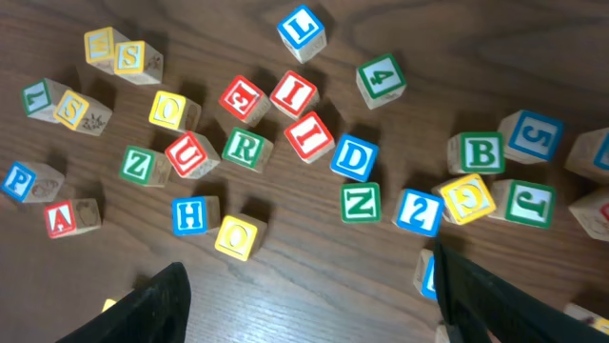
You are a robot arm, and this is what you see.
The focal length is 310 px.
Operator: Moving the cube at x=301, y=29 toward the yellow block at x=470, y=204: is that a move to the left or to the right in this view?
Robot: right
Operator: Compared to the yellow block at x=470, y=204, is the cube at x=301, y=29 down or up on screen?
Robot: up
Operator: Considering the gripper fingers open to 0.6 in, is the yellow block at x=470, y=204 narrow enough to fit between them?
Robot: no
